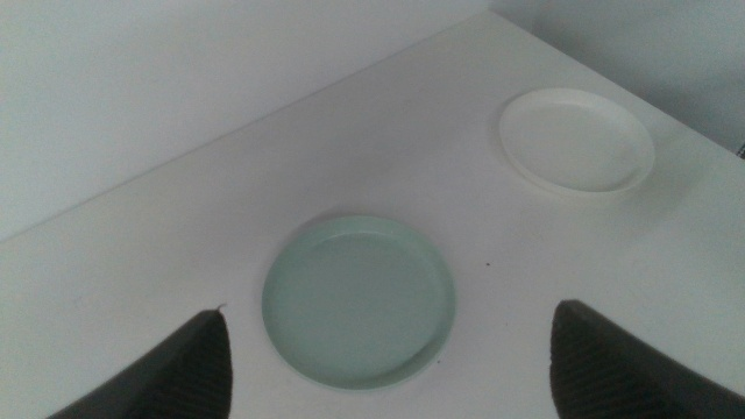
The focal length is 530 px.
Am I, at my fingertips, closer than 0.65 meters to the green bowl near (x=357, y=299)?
yes

